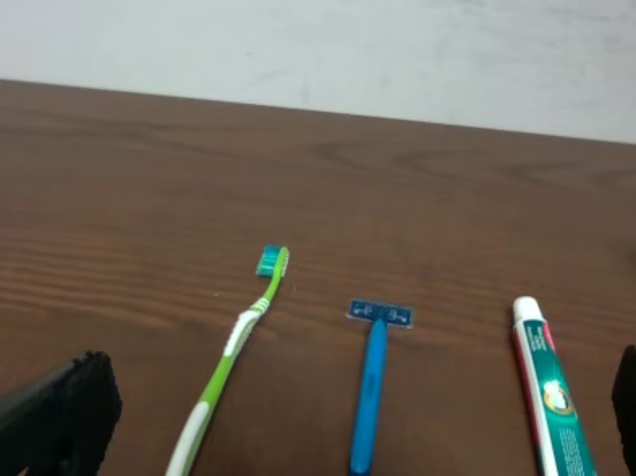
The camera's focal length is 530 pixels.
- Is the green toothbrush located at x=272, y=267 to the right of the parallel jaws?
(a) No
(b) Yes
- a
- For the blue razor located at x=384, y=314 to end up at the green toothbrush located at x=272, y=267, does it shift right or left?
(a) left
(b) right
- a
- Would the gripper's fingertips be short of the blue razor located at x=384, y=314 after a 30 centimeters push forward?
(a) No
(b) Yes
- a
